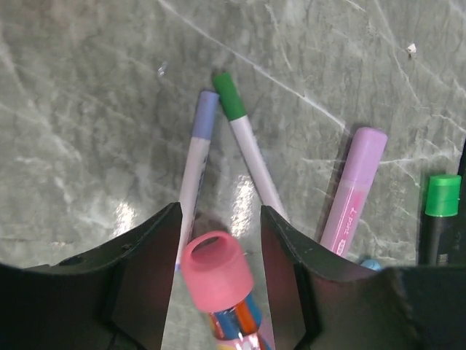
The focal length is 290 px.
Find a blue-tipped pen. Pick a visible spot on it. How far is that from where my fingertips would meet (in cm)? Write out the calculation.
Where the fingertips would meet: at (220, 210), depth ≈ 14.9 cm
Blue-tipped pen: at (198, 164), depth ≈ 19.2 cm
Forward = object depth - fingertip depth = 19.2 - 14.9 = 4.3 cm
Right of the fingertips ≈ -1.7 cm
Down from the fingertips ≈ -2.6 cm
Total distance = sqrt(forward^2 + right^2 + down^2) = sqrt(4.3^2 + (-1.7)^2 + (-2.6)^2) = 5.3 cm
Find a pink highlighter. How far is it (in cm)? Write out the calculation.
Pixel: (355, 189)
Edges: (338, 185), (367, 196)
Apparent size = sqrt((367 - 338)^2 + (196 - 185)^2) = 31 px
Real size ≈ 2.2 cm
Depth = focal length * real size / apparent size = 290 * 2.2 / 31 = 20.6 cm
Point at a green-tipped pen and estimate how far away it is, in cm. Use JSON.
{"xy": [246, 150], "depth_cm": 19.7}
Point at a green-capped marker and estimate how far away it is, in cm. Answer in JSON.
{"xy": [442, 208], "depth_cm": 23.1}
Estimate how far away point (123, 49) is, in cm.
17.7
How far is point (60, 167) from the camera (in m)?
0.18
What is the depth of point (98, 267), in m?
0.07
